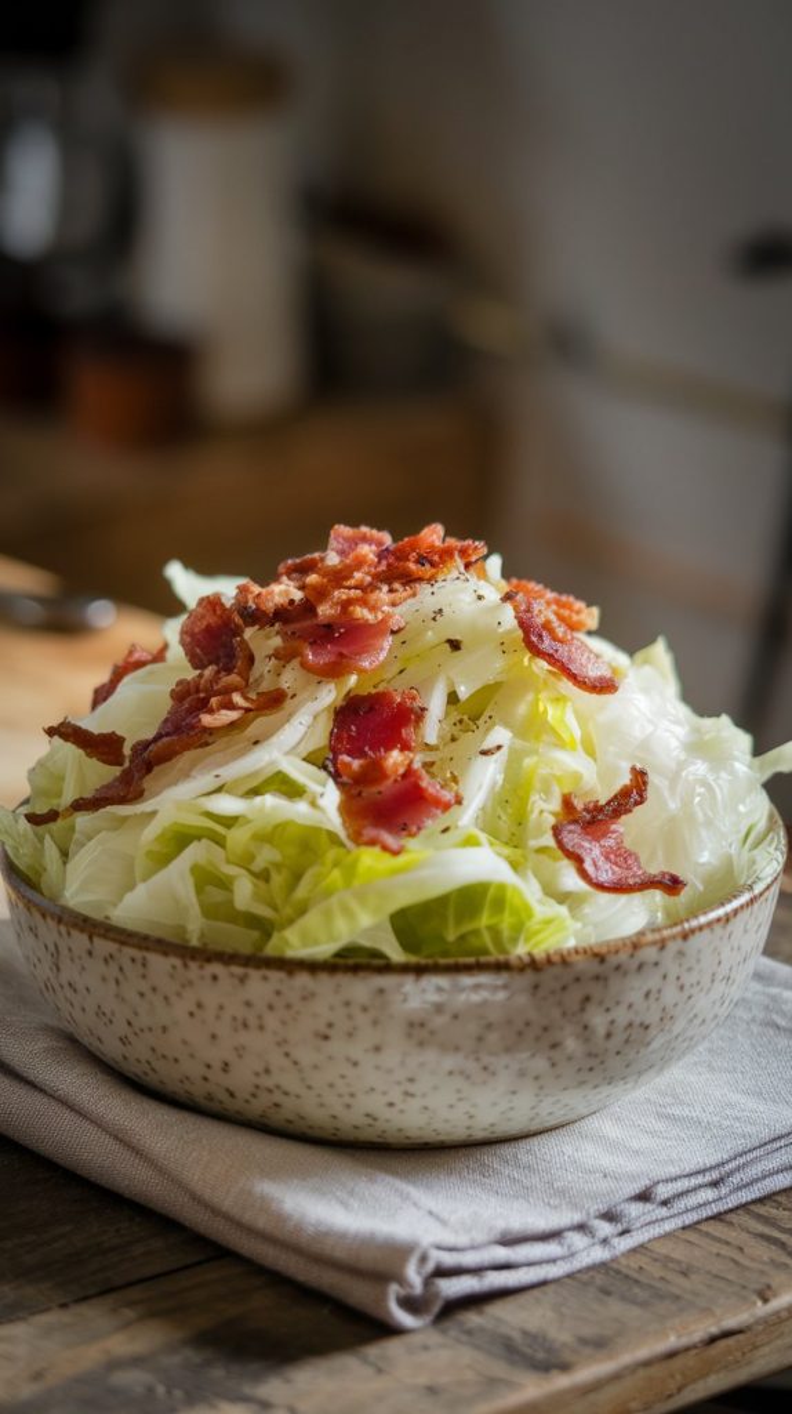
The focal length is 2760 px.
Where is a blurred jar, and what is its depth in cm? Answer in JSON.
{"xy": [221, 228], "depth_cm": 186.8}
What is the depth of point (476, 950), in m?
0.83
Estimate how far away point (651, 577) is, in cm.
192.9
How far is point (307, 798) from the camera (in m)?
0.84
